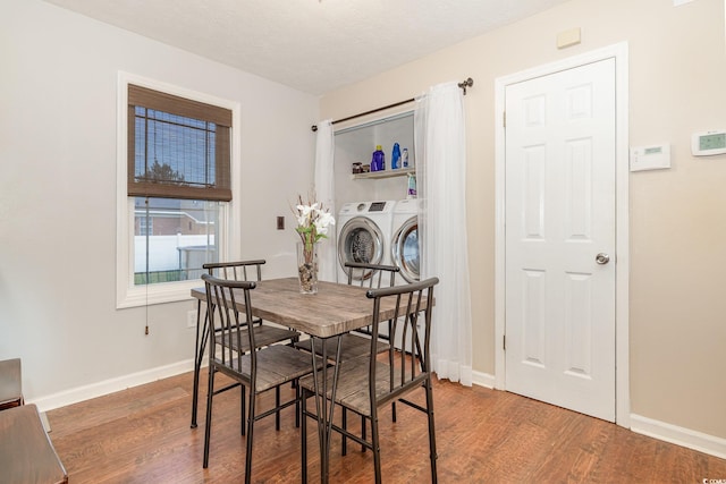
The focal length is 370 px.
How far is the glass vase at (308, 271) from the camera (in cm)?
209.8
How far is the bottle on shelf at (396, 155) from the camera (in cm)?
380.3
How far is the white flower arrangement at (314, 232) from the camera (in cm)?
209.5
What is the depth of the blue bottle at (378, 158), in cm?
392.6
